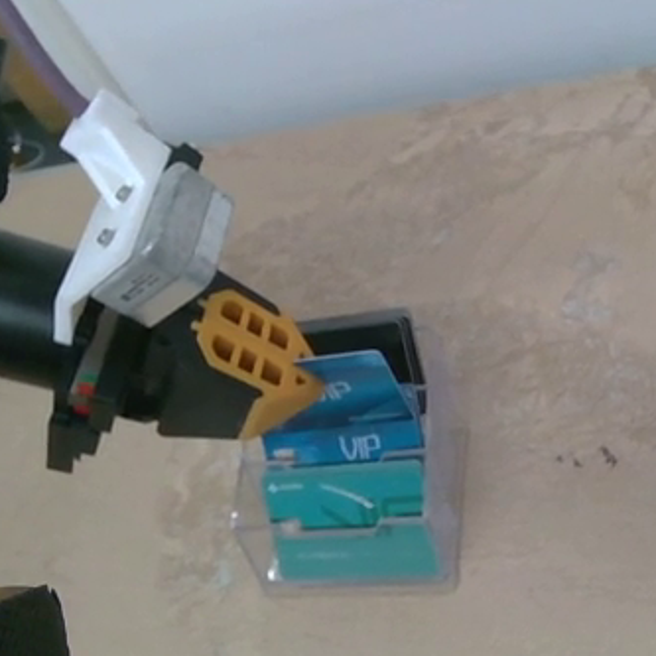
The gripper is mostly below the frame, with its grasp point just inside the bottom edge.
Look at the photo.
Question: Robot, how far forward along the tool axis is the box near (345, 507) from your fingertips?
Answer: 0.235 metres

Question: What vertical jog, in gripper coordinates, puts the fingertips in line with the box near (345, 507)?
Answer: down: 0.169 metres

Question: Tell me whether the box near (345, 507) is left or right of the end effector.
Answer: left

